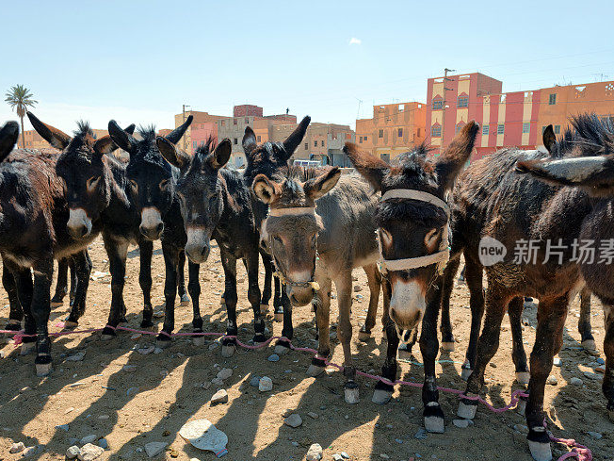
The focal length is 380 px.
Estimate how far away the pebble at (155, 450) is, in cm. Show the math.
Edges: (144, 451), (167, 444)
Physical span ≈ 21.0 cm
Span in the image = sqrt((167 - 144)^2 + (451 - 444)^2) = 24 px
Depth = focal length * physical span / span in the image = 380 * 21.0 / 24 = 332.5 cm
